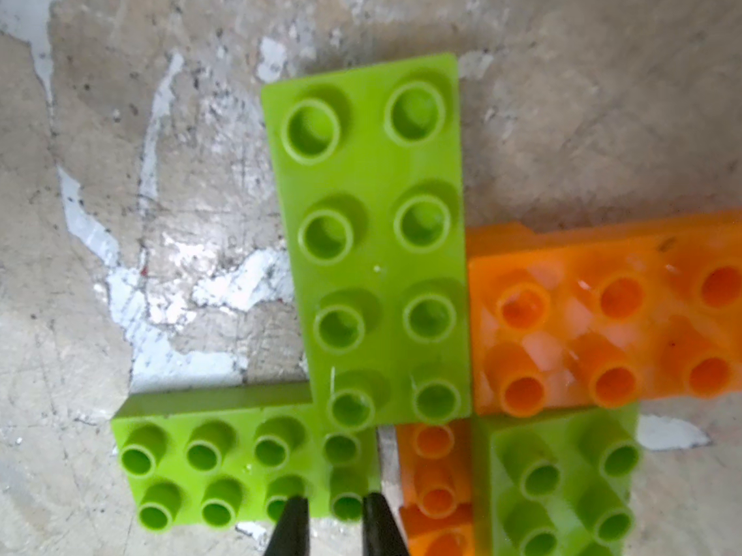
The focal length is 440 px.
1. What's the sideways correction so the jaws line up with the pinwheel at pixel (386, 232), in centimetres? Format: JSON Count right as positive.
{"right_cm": 0.9}
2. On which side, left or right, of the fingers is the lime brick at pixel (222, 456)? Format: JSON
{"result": "left"}
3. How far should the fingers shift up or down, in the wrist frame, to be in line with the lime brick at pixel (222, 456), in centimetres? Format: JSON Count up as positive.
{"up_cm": 0.7}
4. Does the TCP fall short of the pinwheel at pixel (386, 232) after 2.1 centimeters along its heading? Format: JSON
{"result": false}
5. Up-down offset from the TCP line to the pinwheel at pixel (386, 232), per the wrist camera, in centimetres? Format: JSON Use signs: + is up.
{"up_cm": 5.9}
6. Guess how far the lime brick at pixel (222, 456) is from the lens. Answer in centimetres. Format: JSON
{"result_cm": 10.2}
